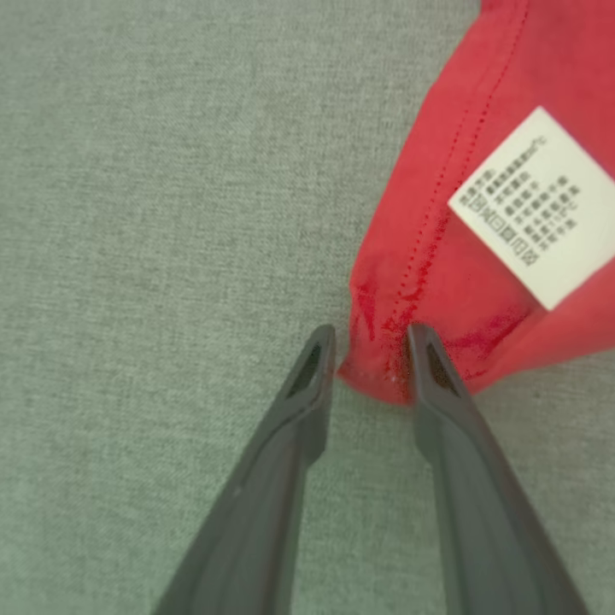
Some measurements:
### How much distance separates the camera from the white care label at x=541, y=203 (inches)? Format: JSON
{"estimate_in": 3.6}

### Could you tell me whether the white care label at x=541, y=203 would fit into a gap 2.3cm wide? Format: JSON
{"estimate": false}

